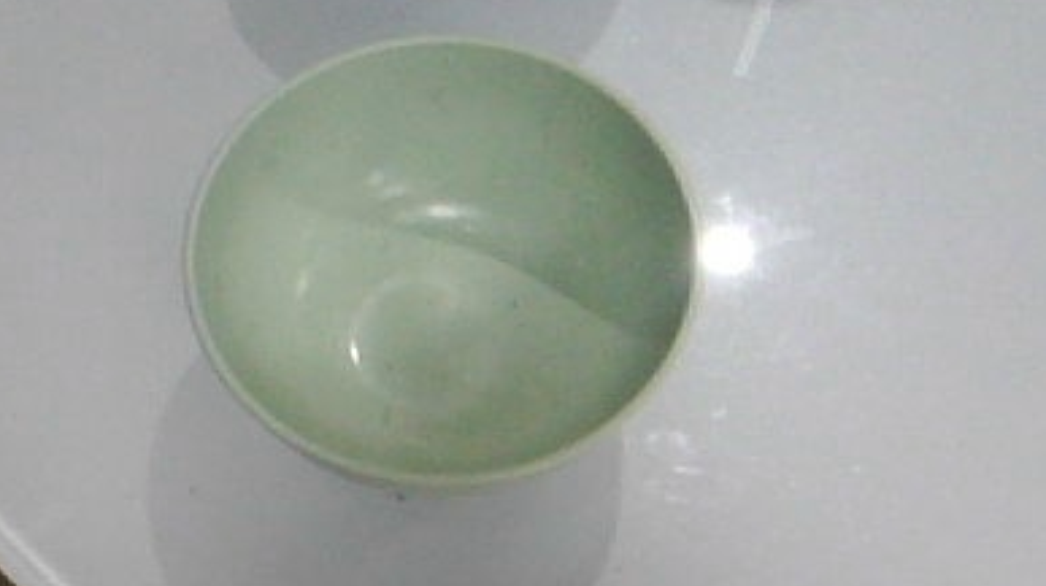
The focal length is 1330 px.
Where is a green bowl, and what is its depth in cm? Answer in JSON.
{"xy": [439, 257], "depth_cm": 41.2}
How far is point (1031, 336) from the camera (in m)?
0.404
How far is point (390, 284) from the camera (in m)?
0.408
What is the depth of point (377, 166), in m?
0.393
